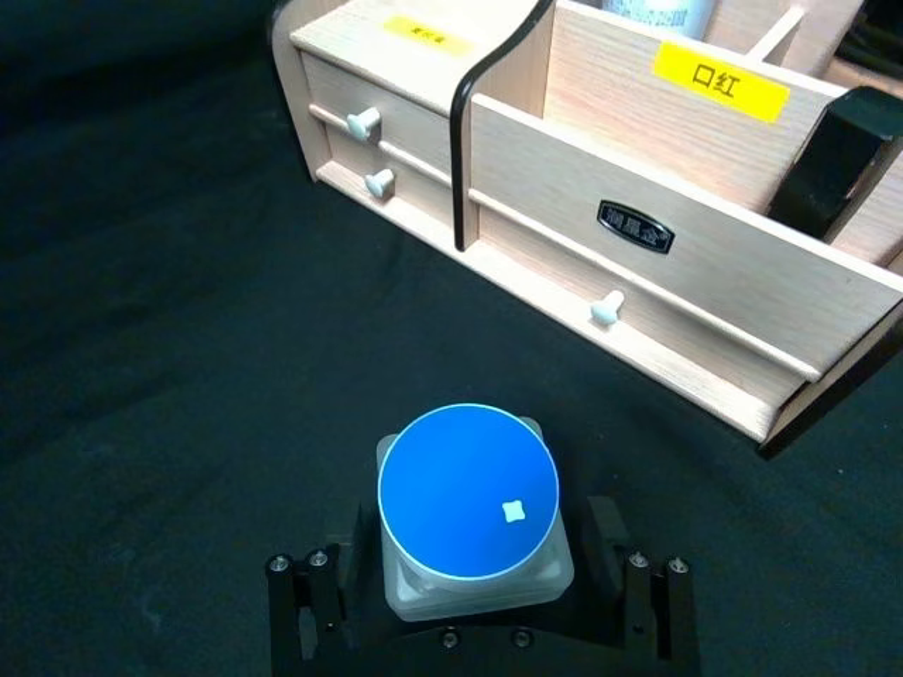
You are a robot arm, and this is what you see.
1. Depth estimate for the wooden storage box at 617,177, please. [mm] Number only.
195
